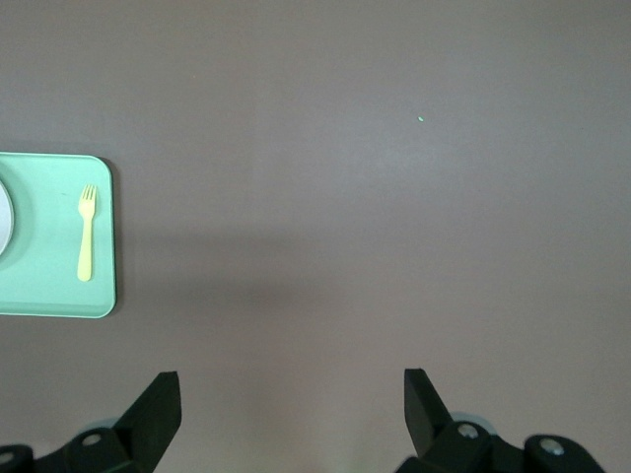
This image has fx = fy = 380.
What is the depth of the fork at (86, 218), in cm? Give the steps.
Real span ≈ 15.8 cm
Opposite edges: (83, 281), (88, 184)
Apparent span = √((88 − 83)² + (281 − 184)²) = 97 px
Distance = focal length × real span / apparent span = 380 × 15.8 / 97 = 61.9 cm
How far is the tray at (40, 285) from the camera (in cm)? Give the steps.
Real span ≈ 26.5 cm
Opposite edges: (57, 155), (57, 315)
Apparent span = 315 − 155 = 160 px
Distance = focal length × real span / apparent span = 380 × 26.5 / 160 = 62.9 cm
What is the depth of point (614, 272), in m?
0.605
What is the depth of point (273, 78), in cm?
57.2
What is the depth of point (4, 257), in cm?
62.1
